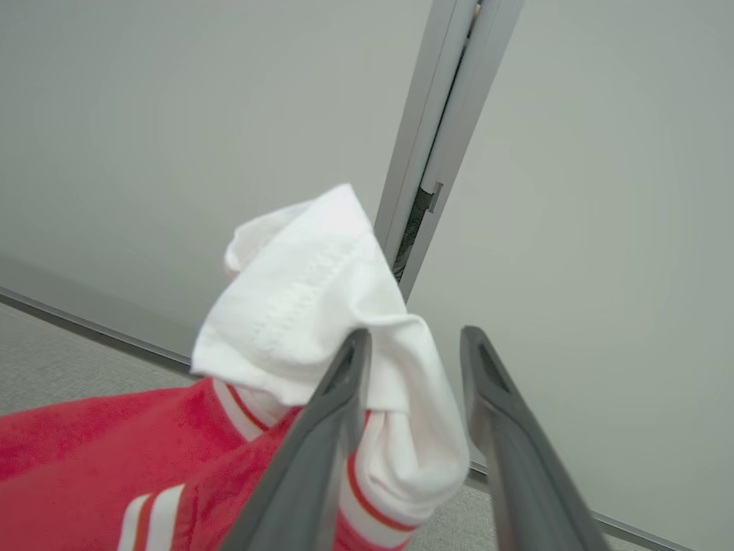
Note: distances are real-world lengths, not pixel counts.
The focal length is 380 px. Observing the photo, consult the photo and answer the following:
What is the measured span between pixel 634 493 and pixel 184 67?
812mm

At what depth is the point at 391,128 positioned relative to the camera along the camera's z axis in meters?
0.395

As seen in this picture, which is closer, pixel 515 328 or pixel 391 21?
pixel 391 21

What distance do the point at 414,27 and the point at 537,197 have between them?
19.5 cm

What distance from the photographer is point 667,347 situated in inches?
15.28

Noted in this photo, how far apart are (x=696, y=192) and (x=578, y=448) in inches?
14.81

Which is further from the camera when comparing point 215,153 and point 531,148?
point 215,153

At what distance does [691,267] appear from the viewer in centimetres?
34.5

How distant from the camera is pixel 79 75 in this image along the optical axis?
50.3 cm

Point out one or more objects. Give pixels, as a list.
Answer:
- grey post (449, 115)

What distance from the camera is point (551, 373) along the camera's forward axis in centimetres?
46.4

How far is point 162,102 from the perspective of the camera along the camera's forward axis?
480 mm

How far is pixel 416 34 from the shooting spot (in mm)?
351

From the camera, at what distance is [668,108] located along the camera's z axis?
301mm

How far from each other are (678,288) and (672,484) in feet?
1.061

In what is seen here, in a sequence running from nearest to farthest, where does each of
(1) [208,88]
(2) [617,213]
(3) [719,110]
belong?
(3) [719,110] < (2) [617,213] < (1) [208,88]

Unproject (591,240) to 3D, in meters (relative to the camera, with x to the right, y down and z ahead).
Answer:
(0.235, -0.038, 0.375)

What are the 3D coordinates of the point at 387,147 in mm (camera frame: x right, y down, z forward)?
(22, -132, 403)
